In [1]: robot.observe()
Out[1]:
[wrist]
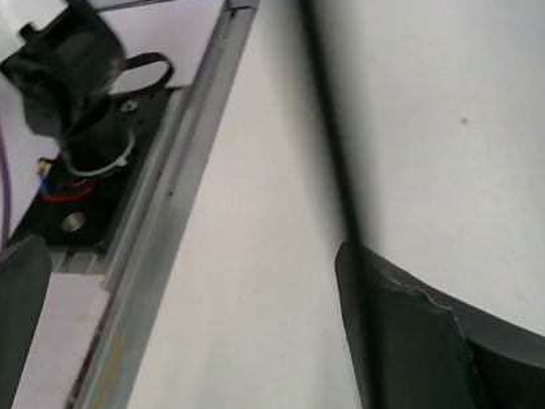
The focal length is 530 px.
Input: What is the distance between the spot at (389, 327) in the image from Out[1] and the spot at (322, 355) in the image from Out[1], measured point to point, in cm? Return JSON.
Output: {"value_cm": 22.0}
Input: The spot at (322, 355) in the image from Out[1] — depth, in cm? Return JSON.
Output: {"value_cm": 32.2}
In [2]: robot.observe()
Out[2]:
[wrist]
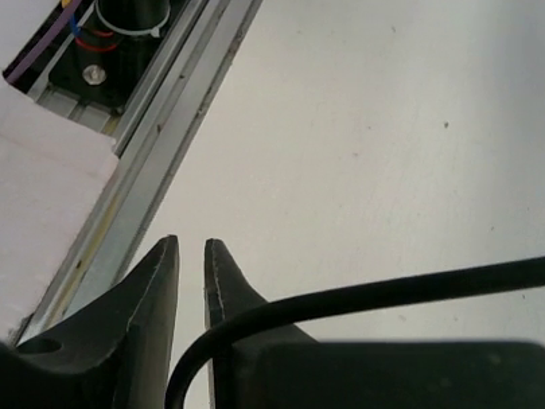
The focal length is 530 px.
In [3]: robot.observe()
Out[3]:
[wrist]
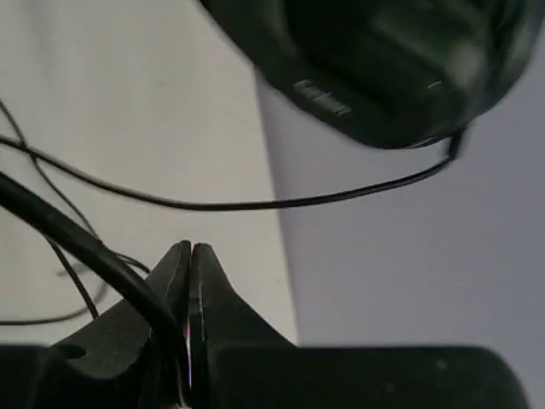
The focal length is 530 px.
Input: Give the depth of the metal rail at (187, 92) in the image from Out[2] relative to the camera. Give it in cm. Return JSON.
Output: {"value_cm": 46.0}
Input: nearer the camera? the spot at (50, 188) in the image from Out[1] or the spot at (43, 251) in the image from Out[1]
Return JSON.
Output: {"value": "spot at (43, 251) in the image from Out[1]"}
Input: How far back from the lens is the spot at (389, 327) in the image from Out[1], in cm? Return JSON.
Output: {"value_cm": 11.1}
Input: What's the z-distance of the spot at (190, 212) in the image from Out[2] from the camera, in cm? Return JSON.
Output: {"value_cm": 40.5}
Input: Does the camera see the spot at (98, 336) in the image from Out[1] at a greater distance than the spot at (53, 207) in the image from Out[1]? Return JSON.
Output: {"value": false}
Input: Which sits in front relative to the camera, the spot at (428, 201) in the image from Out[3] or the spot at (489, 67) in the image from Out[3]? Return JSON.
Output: {"value": "spot at (489, 67) in the image from Out[3]"}
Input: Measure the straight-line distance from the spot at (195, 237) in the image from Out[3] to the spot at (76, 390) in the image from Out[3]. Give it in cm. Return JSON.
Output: {"value_cm": 56.4}
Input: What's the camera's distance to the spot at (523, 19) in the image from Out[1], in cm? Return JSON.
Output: {"value_cm": 50.1}
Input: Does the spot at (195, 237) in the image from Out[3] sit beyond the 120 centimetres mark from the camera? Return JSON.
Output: {"value": false}
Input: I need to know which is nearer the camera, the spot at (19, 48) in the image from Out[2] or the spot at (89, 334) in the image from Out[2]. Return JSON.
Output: {"value": "spot at (89, 334) in the image from Out[2]"}
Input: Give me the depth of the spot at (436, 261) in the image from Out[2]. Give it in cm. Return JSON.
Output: {"value_cm": 44.5}
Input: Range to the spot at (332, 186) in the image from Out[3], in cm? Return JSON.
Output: {"value_cm": 66.8}
